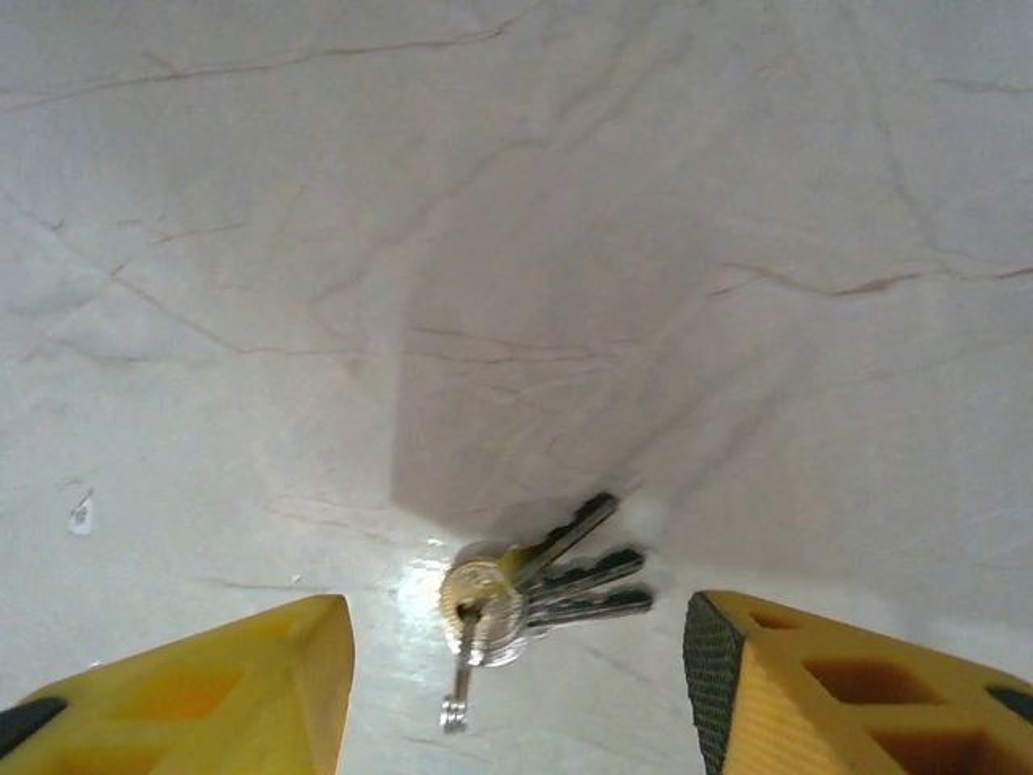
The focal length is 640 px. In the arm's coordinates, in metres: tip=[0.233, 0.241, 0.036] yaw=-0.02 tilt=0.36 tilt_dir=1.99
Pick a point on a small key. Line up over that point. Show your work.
Small key: pixel (459, 687)
Spot straight below the gripper: (539, 563)
Error right in the picture ≈ -0.015 m
Error up in the picture ≈ -0.025 m
Picture right, in the arm's axes = (cos(yaw), sin(yaw)) = (cos(-0.02), sin(-0.02)) = (1.000, -0.020)
Picture up, in the arm's axes = (-sin(yaw), cos(yaw)) = (0.020, 1.000)
Move = error right × picture right + error up × picture up = -0.015 × (1.000, -0.020) + (-0.025) × (0.020, 1.000) = (-0.015, -0.025) m
New position = tip + move = (0.233, 0.241) + (-0.015, -0.025) = (0.218, 0.216) m
Distance to move = √((-0.015)² + (-0.025)²) = 0.029 m
Already lined up (within 0.02 m)? 0.029 ≥ 0.02, so no
